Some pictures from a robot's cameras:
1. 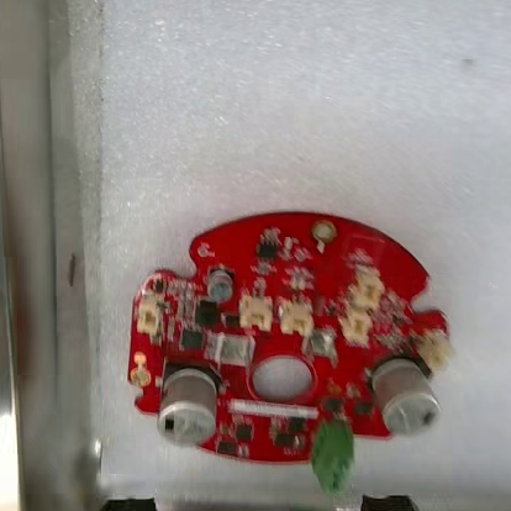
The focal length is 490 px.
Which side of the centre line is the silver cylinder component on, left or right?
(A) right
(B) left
(A) right
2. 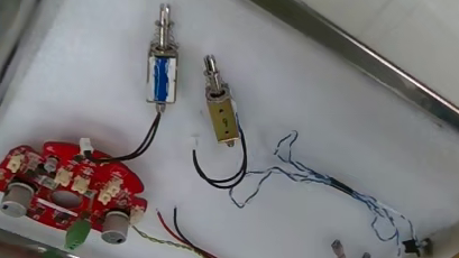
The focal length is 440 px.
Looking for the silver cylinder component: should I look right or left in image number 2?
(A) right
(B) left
(B) left
